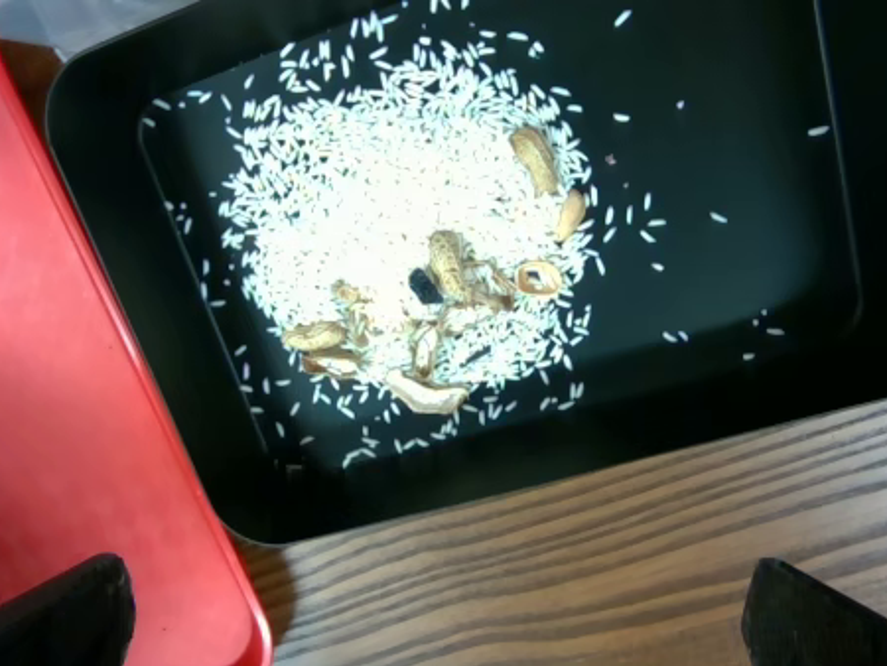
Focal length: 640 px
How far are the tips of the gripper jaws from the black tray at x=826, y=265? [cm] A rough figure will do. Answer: 21cm.
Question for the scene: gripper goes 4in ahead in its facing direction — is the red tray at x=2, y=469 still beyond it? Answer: Yep.
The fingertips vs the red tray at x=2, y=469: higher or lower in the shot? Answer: Lower.
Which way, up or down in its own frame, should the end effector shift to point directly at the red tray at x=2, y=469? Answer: Down.
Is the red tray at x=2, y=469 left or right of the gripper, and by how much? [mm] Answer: Left by 204mm.
